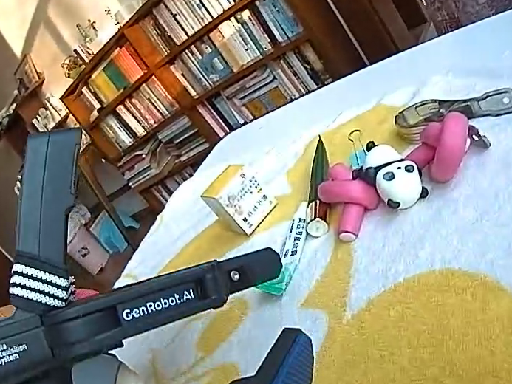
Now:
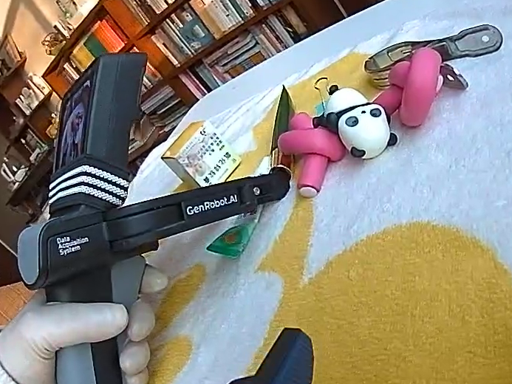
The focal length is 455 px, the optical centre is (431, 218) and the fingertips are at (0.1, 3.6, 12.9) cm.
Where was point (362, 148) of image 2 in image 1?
[398, 200]
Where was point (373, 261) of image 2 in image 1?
[410, 301]
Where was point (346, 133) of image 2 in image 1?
[384, 186]
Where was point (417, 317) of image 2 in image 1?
[451, 348]
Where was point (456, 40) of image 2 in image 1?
[479, 101]
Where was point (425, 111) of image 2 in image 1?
[454, 169]
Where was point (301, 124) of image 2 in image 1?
[340, 175]
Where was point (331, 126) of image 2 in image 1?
[369, 179]
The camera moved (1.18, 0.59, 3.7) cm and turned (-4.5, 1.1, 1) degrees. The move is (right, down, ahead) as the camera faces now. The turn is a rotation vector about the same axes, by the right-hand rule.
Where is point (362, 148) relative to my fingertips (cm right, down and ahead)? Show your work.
Same point in image 1: (398, 200)
Lens distortion: small
Corrected for the turn = (398, 200) rotated by (4.5, -1.1, -1) degrees = (388, 165)
Shift in x = 388 - 362 = 26 px
Pixels from centre = 388 - 431 = -43 px
Depth = (focal length · move right - pixels from centre · move ahead) / shift = (455 · 1.18 - (-43) · 3.7) / 26 = (536.9 - (-159.1)) / 26 = 696 / 26 = 26.8 cm
Right of the camera = (x - centre x) · depth / focal length = (362 - 431) · 26.8 / 455 = -4.1 cm
Down from the camera = (y - centre y) · depth / focal length = (148 - 218) · 26.8 / 455 = -4.1 cm
Offset = (right, down, depth) - fingertips = (-4.1, -4.1, 26.8) - (0.1, 3.6, 12.9) = (-4.2, -7.7, 13.9) cm
Between the fingers? no
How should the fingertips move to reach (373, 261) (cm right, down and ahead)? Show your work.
Same point in image 1: (410, 301)
Lens distortion: small
Corrected for the turn = (410, 301) rotated by (4.5, -1.1, -1) degrees = (403, 265)
Shift in x = 403 - 373 = 30 px
Pixels from centre = 403 - 431 = -28 px
Depth = (focal length · move right - pixels from centre · move ahead) / shift = (455 · 1.18 - (-28) · 3.7) / 30 = (536.9 - (-103.6)) / 30 = 640.5 / 30 = 21.4 cm
Right of the camera = (x - centre x) · depth / focal length = (373 - 431) · 21.4 / 455 = -2.7 cm
Down from the camera = (y - centre y) · depth / focal length = (261 - 218) · 21.4 / 455 = 2.0 cm
Offset = (right, down, depth) - fingertips = (-2.7, 2.0, 21.4) - (0.1, 3.6, 12.9) = (-2.8, -1.6, 8.5) cm
Between the fingers? no
